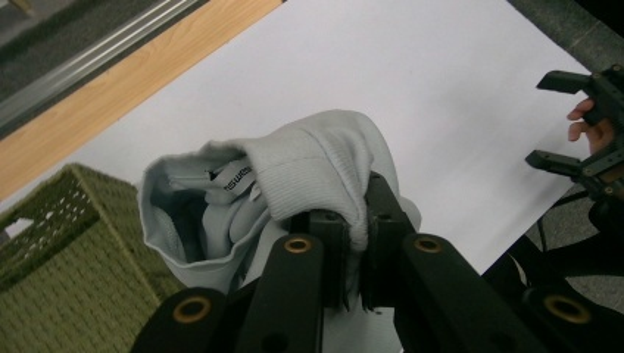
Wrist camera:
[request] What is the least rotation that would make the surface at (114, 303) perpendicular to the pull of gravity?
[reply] 1 deg
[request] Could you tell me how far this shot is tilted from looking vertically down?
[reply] 12 deg
